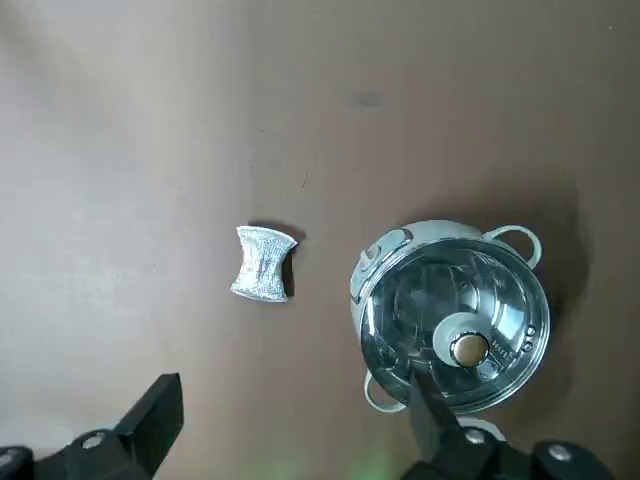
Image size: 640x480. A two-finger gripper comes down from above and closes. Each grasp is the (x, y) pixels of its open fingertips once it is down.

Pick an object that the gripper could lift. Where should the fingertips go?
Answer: [[236, 258], [289, 269]]

